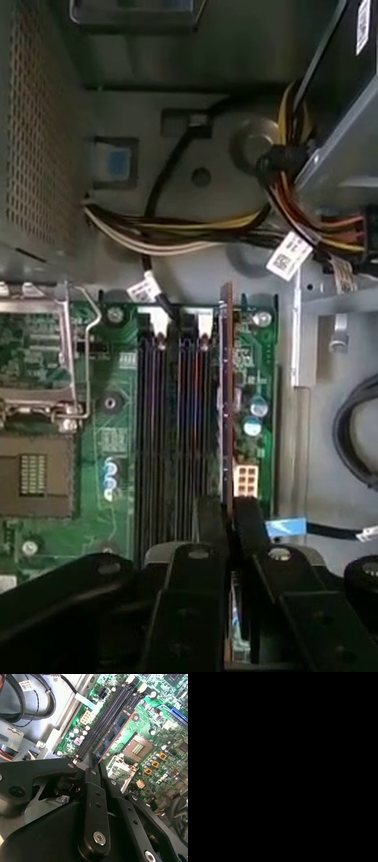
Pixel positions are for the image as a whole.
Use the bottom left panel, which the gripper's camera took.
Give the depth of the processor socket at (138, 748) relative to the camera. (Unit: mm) It's 269 millimeters away.
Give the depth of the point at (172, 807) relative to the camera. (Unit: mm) It's 269 millimeters away.
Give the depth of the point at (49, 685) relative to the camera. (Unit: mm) It's 226 millimeters away.
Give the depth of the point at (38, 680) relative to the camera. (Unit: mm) It's 207 millimeters away.
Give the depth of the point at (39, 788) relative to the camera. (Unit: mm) It's 92 millimeters away.
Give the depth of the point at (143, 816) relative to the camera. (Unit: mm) It's 104 millimeters away.
